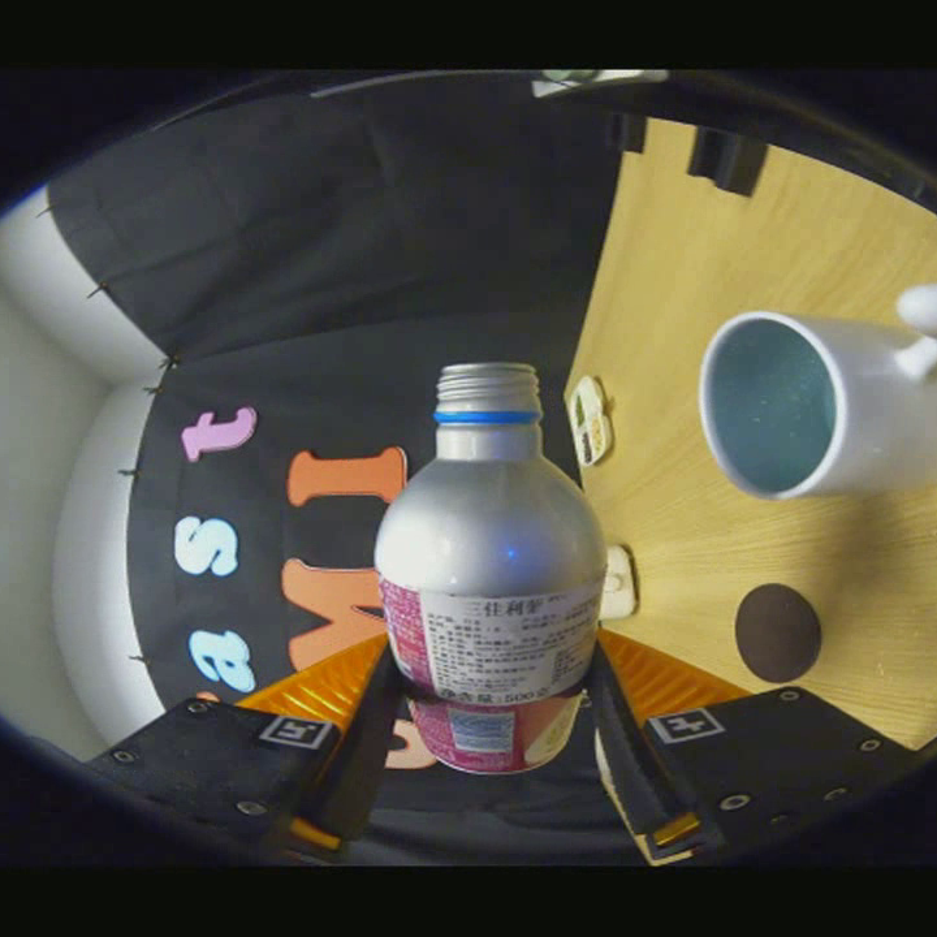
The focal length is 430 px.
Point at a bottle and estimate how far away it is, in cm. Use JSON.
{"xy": [489, 561], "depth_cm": 9.2}
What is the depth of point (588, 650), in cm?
11.3
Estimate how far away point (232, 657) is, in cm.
89.1
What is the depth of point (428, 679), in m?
0.10
